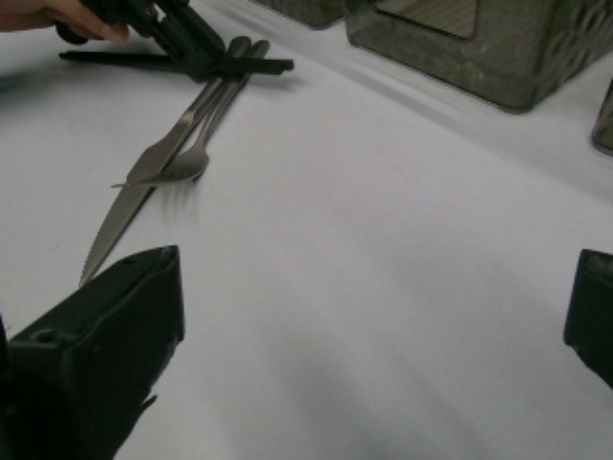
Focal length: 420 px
Out of point (x=246, y=209) and point (x=269, y=41), the one further from the camera is point (x=269, y=41).
Along the camera's viewing axis, point (x=332, y=202) is 0.200 m out.
From the lens, point (x=315, y=336) is about 0.156 m away.
The depth of point (x=589, y=41) is 0.215 m.
